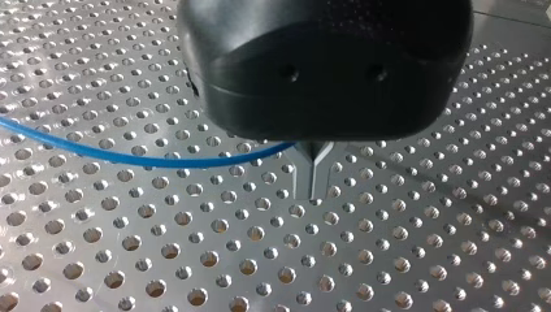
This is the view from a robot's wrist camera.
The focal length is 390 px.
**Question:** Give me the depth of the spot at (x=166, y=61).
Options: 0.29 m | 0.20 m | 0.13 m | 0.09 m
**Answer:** 0.29 m

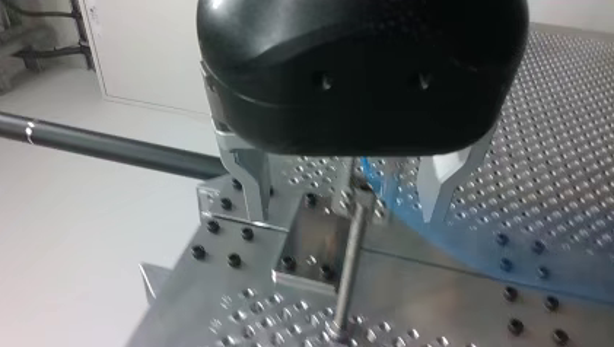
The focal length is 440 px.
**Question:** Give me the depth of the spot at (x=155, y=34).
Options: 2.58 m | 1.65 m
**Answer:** 1.65 m

